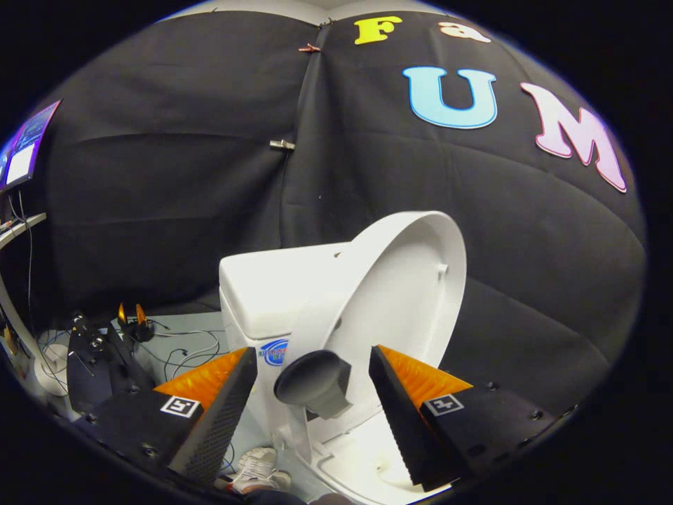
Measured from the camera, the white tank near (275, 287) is 191 mm away.
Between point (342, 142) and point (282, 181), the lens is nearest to point (342, 142).
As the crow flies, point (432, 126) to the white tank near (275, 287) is 729 mm.
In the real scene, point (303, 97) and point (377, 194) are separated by 727 mm, point to point.
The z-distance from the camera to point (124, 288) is 701 mm.
